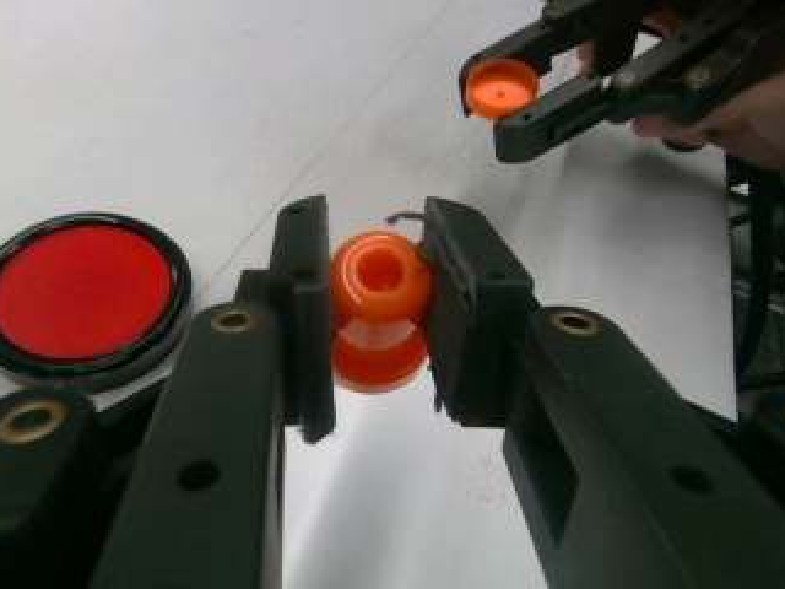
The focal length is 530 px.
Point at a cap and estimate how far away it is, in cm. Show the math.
Location: (504, 84)
Edges: (464, 90), (538, 90)
Apparent size = 538 − 464 = 74 px
Actual size ≈ 2.9 cm
Depth = focal length × actual size / apparent size = 530 × 2.9 / 74 = 20.8 cm
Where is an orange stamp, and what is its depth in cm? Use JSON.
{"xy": [379, 305], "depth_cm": 9.7}
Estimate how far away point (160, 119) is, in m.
0.254
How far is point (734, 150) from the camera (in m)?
0.265
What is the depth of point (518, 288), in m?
0.077
